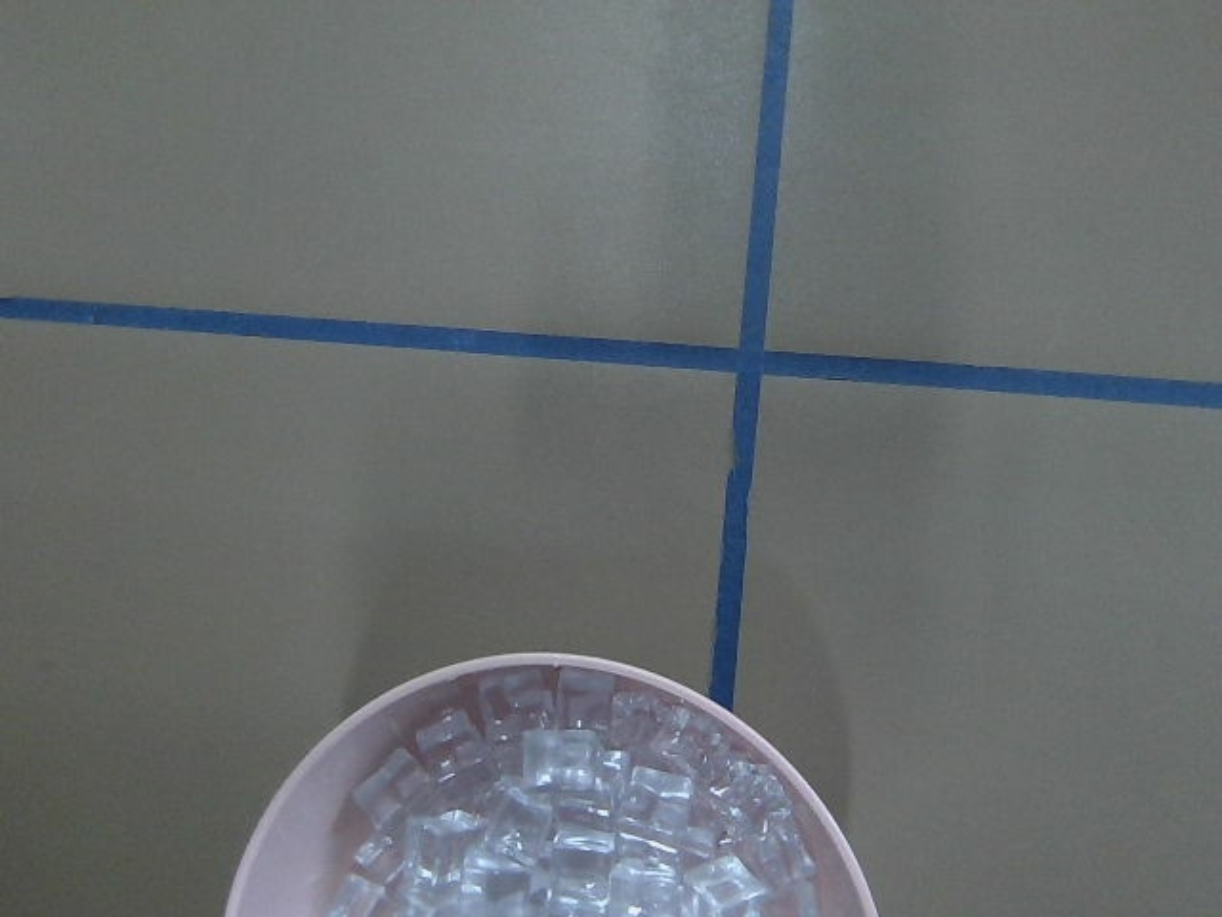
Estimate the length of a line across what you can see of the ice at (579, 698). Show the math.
Real size ≈ 1.8 cm
Endpoints: (559, 696), (610, 702)
Apparent size = √((610 − 559)² + (702 − 696)²) = 51 px
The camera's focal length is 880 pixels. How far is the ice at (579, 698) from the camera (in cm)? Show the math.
Depth = focal length × real size / apparent size = 880 × 1.8 / 51 = 31.1 cm
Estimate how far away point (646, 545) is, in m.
0.364
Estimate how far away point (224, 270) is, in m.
0.388
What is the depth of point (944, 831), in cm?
34.7
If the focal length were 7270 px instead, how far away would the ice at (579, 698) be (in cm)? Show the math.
Depth = focal length × real size / apparent size = 7270 × 1.8 / 51 = 256.6 cm
